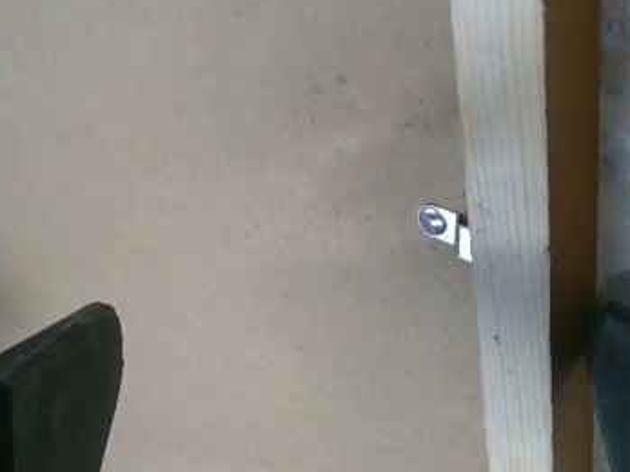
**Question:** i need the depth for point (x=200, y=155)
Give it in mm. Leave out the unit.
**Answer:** 202

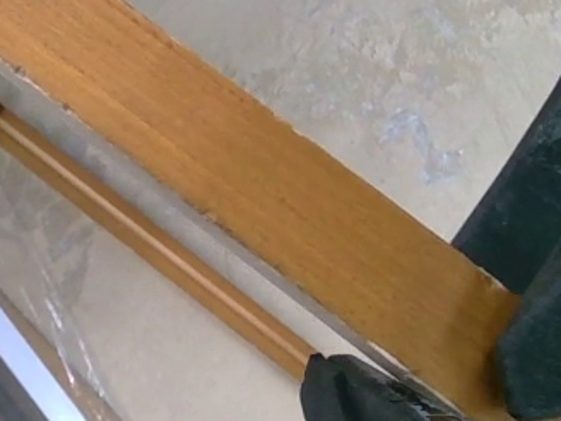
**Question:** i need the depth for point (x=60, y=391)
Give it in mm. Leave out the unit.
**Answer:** 402

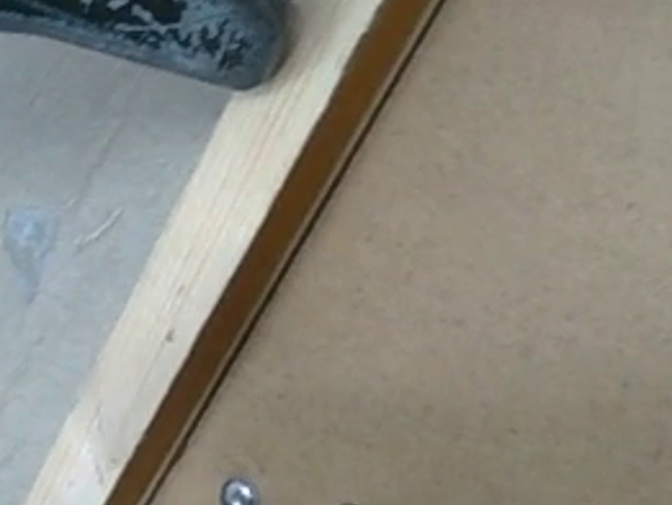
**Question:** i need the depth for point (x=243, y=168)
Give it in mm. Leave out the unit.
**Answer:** 151

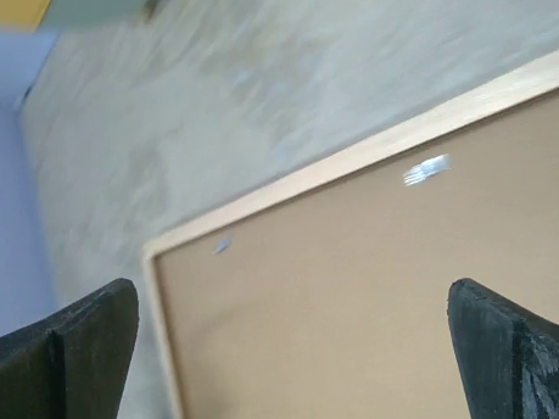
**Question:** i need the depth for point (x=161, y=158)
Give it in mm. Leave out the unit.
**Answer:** 510

